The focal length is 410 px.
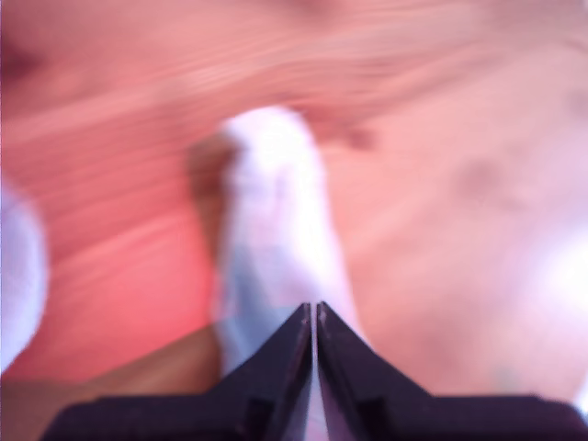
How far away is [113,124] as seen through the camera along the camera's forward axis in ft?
0.482

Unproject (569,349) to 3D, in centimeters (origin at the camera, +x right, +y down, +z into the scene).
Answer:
(17.5, 8.1, 27.2)

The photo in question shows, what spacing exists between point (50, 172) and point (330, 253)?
0.111 metres

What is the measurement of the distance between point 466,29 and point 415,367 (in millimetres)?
216

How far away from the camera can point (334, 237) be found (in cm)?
19.0

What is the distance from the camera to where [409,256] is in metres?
0.212

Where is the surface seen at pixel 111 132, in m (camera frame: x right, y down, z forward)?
(-0.066, -0.033, 0.146)

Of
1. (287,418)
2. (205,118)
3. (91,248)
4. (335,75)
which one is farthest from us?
(335,75)

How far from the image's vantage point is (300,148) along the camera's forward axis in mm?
184

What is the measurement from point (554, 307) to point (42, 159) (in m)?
0.293

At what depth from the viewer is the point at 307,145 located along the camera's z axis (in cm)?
18.9

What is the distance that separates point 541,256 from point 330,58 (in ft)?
0.623

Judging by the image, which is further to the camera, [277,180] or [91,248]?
[277,180]

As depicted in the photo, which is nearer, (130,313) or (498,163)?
(130,313)

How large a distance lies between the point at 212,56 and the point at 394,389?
14.6 cm

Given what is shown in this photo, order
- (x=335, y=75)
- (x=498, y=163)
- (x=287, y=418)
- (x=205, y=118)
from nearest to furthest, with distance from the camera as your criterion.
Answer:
(x=287, y=418) < (x=205, y=118) < (x=335, y=75) < (x=498, y=163)

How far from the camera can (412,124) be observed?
23.1cm

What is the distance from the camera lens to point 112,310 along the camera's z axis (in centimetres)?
13.8

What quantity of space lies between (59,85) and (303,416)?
131 mm

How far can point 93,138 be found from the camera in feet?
0.469

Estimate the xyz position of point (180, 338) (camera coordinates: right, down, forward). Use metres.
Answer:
(-0.043, 0.040, 0.148)

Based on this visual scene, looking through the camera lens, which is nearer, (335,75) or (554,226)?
(335,75)

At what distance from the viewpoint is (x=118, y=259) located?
141 millimetres
